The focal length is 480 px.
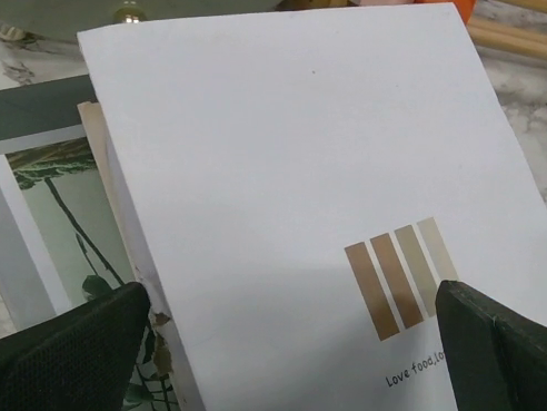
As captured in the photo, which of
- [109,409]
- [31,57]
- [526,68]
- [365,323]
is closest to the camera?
[109,409]

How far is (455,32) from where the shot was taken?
194 millimetres

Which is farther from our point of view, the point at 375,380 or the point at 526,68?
the point at 526,68

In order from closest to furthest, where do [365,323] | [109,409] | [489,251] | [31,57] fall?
[109,409], [365,323], [489,251], [31,57]

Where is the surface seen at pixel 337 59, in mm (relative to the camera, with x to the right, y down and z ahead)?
(23, -51, 170)

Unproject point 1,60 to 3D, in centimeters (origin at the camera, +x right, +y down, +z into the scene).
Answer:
(-19.2, -10.2, 36.3)

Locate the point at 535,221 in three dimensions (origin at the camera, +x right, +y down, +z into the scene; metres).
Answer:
(0.101, 0.006, 0.177)

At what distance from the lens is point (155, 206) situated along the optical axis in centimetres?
13.6

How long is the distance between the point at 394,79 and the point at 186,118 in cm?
7.8

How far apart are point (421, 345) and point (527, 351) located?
0.064m

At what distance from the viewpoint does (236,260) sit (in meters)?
0.138

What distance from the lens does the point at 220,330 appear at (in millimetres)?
130

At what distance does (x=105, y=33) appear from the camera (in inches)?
5.83

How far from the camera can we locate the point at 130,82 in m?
0.145

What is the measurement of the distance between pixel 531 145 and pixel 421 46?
392mm

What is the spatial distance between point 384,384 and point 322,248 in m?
0.045

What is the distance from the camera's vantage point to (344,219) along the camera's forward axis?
0.152 meters

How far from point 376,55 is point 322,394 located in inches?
4.68

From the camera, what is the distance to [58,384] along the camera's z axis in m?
0.099

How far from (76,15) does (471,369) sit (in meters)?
0.322

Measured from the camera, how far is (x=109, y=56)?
14.6 centimetres

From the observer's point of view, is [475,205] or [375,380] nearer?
[375,380]

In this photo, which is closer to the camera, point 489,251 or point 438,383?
point 438,383
